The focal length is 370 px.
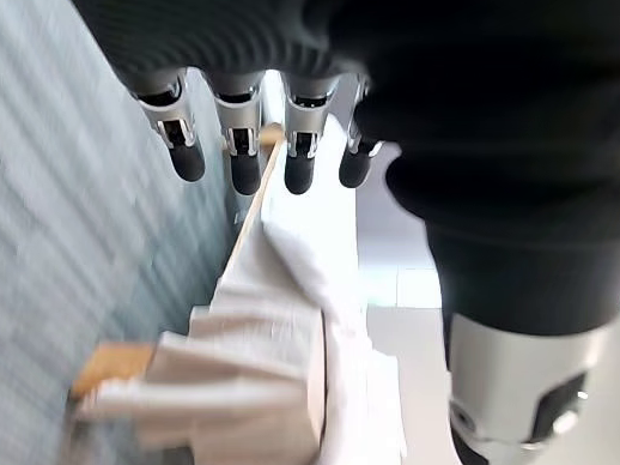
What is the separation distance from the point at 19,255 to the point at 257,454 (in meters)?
0.639

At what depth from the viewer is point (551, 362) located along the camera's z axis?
0.276ft

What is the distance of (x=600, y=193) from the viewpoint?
0.066 meters

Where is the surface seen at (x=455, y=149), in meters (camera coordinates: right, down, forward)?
(0.026, -0.015, 0.070)

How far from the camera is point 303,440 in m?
0.752

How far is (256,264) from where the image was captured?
3.639ft

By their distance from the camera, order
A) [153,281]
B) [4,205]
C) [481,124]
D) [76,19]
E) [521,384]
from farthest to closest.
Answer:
1. [153,281]
2. [76,19]
3. [4,205]
4. [521,384]
5. [481,124]

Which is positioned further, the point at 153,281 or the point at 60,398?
the point at 153,281

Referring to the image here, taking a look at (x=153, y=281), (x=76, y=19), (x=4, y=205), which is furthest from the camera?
(x=153, y=281)

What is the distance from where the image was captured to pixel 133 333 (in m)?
1.021

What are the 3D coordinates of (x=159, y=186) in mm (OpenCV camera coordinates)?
(-481, -145, 1202)

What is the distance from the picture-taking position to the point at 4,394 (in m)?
0.654

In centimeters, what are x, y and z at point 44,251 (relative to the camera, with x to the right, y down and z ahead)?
(-55.5, 4.0, 76.8)

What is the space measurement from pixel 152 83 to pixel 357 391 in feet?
2.917

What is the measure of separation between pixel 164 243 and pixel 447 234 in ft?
4.031

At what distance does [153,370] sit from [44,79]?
66.9cm

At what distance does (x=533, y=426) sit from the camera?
9.6 cm

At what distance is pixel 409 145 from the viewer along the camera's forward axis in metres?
0.077

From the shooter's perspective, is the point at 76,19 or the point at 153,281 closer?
the point at 76,19

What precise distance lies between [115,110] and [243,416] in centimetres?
85.0

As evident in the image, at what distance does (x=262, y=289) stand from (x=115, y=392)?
0.426 meters

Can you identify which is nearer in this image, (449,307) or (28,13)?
(449,307)

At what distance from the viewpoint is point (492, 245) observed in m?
0.075
